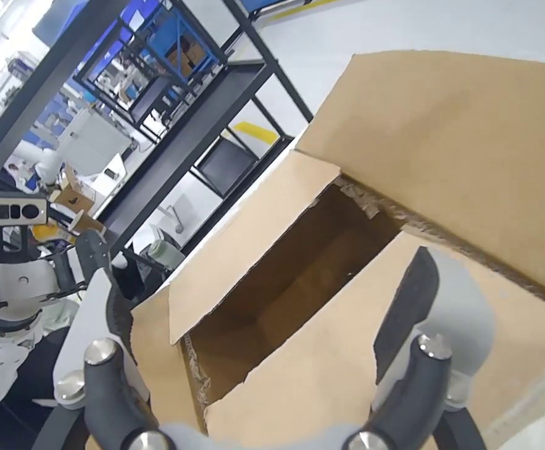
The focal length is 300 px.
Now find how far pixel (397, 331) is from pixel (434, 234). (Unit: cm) 14.7 cm
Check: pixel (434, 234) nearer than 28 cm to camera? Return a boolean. true
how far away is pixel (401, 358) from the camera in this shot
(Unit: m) 0.068 m
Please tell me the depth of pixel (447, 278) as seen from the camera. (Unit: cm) 7.3 cm
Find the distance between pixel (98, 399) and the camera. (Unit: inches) 2.6 in
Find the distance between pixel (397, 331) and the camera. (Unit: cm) 7.6 cm
